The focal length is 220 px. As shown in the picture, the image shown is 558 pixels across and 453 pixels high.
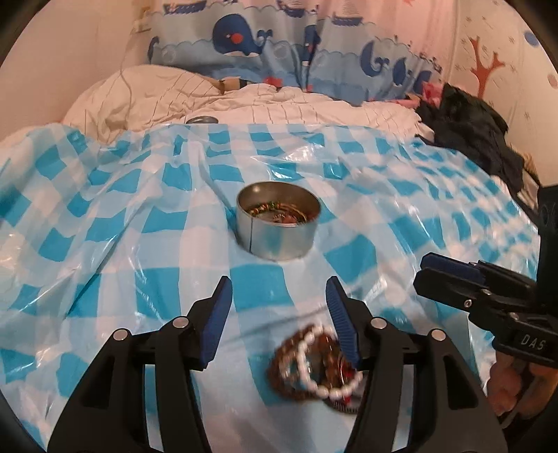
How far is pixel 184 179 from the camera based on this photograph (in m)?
0.327

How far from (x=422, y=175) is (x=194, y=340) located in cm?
48.7

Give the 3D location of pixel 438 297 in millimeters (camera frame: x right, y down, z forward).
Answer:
(98, 43, 98)

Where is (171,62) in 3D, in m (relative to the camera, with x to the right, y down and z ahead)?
(-0.483, -0.752, 0.670)

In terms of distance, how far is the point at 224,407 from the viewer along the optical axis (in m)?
0.117

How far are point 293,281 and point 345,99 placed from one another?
991 millimetres

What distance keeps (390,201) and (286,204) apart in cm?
16.3

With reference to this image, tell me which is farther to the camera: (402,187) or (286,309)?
(402,187)

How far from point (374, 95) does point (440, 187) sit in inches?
30.96

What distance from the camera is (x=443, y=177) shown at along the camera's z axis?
46.6 cm

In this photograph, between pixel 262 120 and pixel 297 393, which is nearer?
pixel 297 393

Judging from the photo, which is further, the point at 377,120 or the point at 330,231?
the point at 377,120

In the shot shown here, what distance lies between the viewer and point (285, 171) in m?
0.387

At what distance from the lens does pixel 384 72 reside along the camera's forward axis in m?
0.823

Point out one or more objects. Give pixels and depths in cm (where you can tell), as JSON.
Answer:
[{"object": "small metal lid", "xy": [201, 120]}, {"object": "blue-and-white checked plastic sheet", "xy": [105, 244], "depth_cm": 19.1}, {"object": "round metal tin", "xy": [278, 225], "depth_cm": 21.3}, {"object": "whale-print curtain", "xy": [314, 45], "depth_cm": 72.6}, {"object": "striped white duvet", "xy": [209, 101], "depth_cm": 68.9}]

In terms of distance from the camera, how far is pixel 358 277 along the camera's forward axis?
215 millimetres

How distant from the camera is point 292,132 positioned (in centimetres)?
56.5

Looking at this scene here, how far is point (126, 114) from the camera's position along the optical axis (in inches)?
19.78
